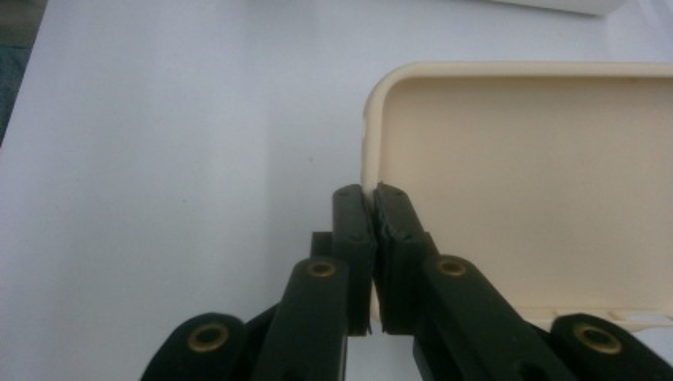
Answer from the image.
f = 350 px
> Point x=327, y=286 closer than 30mm to the lens?
No.
> If I'm looking through this camera, how far away is point x=134, y=54?
186mm.
> If I'm looking through this camera, how far away is point x=129, y=181?
164mm.
> How far from the camera would you say point x=202, y=102 is?
184mm.
> Along the viewing direction, how far away is point x=327, y=297?
61mm.
> Which would the camera see as farther away: point x=642, y=177 or point x=57, y=188?
Point x=57, y=188.
